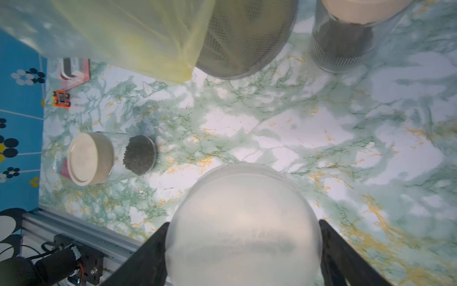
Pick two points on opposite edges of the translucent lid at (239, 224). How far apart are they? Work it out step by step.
True size ≈ 7.5 cm
Edges: (170, 224), (318, 224)
Apparent size = 318 - 170 = 148 px
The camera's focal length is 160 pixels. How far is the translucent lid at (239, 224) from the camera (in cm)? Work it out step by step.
Depth = focal length · true size / apparent size = 160 · 7.5 / 148 = 8.1 cm
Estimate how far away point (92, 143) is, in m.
0.243
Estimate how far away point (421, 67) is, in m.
0.208
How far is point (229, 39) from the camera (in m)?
0.186
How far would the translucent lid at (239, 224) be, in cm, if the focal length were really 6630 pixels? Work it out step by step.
Depth = focal length · true size / apparent size = 6630 · 7.5 / 148 = 336.0 cm
